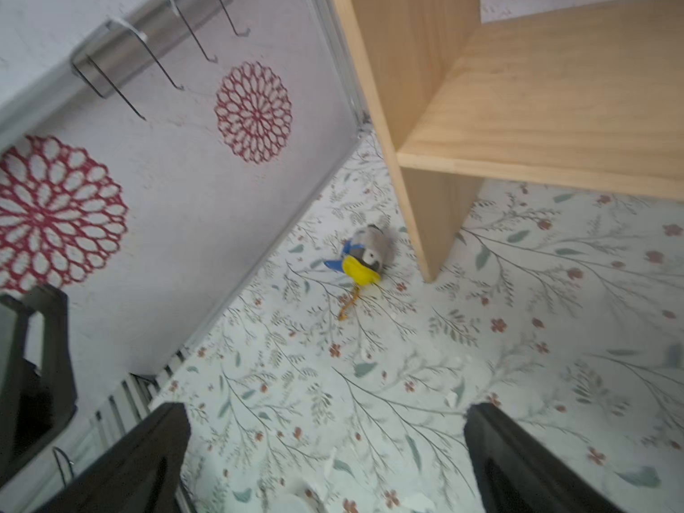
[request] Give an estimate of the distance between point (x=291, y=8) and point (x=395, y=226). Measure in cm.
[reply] approximately 44.9 centimetres
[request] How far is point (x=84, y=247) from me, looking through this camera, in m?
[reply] approximately 0.443 metres
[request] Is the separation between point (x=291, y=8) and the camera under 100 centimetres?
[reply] yes
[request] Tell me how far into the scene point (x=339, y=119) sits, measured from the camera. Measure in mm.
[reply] approximately 758 millimetres
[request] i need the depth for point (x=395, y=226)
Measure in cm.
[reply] approximately 51.5 centimetres
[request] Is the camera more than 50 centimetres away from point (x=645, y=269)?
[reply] no
